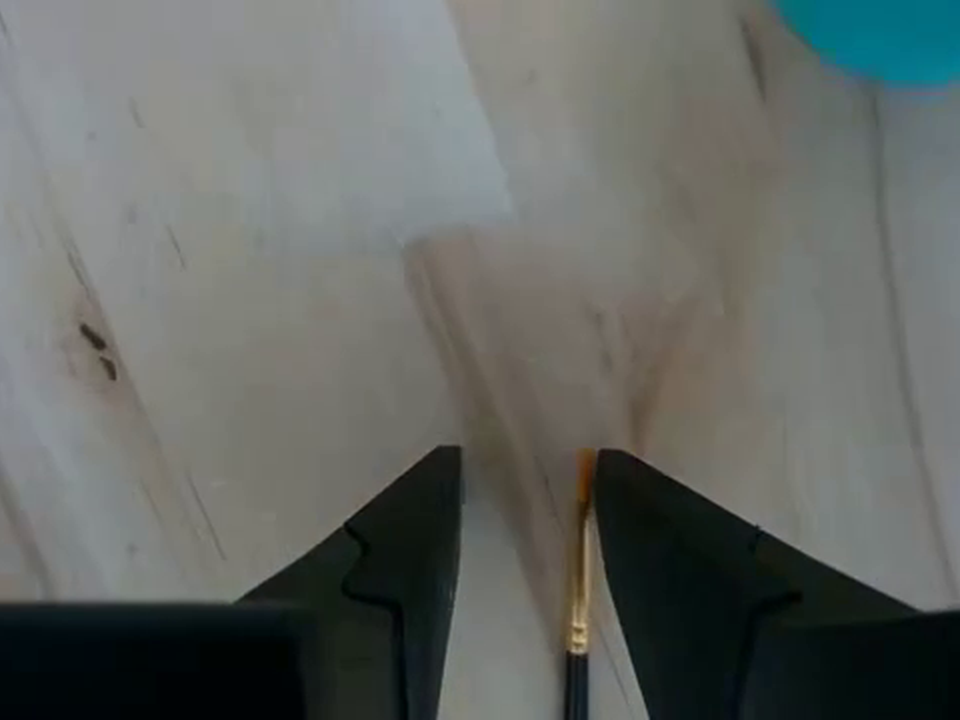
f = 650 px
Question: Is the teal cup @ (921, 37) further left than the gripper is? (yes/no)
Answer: no

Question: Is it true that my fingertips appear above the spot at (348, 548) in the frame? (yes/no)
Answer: yes

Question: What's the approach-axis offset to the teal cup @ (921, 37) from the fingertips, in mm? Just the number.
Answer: 8

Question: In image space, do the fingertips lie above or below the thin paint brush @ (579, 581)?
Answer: above

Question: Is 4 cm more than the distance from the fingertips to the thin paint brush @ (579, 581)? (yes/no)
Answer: yes

